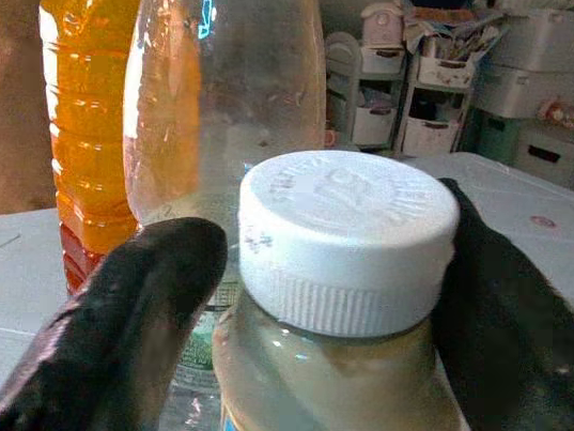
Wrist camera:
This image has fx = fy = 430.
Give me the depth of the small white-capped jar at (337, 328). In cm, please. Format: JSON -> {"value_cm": 7}
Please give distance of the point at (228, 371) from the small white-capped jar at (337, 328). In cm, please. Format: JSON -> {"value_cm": 3}
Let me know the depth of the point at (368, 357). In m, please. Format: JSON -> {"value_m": 0.07}
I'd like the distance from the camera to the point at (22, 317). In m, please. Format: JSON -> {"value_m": 0.22}
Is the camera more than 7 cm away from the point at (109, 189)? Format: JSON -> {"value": true}
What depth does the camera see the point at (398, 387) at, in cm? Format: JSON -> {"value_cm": 7}
